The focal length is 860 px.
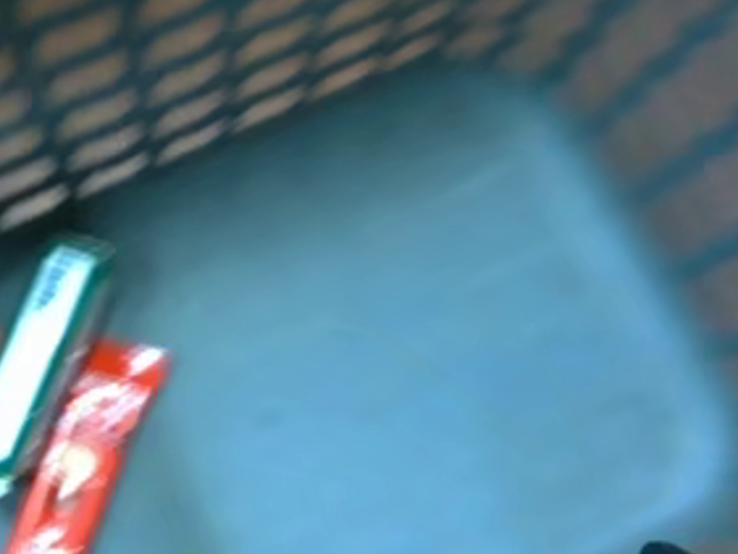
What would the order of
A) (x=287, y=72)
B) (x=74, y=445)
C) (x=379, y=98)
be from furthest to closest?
1. (x=379, y=98)
2. (x=287, y=72)
3. (x=74, y=445)

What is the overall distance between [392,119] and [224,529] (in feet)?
0.636

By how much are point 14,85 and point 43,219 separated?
88 mm

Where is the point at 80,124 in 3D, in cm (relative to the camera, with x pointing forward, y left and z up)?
(29.8, 10.5, 5.6)

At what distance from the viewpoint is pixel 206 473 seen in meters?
0.337

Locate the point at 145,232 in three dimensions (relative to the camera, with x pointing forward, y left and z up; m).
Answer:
(0.361, 0.097, 0.020)

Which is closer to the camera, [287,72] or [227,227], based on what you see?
[287,72]

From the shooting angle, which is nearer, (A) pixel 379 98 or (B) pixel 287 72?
(B) pixel 287 72

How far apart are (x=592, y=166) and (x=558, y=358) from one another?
3.44 inches

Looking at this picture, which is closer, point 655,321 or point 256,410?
point 256,410

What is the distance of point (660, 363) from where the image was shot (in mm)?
385

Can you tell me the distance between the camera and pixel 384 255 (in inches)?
14.85

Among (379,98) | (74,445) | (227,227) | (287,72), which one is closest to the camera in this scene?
(74,445)

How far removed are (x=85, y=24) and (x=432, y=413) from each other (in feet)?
0.672

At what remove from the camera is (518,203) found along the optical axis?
39.5 cm

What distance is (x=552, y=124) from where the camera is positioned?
0.405 m

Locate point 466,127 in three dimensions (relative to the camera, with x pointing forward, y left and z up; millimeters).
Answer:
(400, -41, 67)

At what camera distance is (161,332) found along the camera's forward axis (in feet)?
1.147

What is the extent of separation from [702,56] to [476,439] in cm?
16.6

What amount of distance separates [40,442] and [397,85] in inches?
8.75

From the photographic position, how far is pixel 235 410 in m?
0.346

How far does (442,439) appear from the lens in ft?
1.176

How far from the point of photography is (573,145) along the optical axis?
402mm
